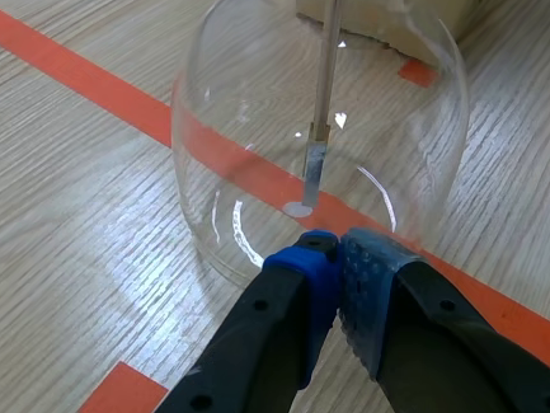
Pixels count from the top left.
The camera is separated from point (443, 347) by 3.2 in.
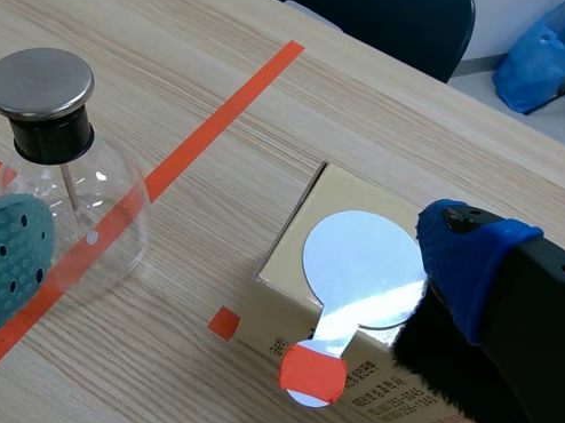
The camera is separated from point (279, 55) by 19.7 in.
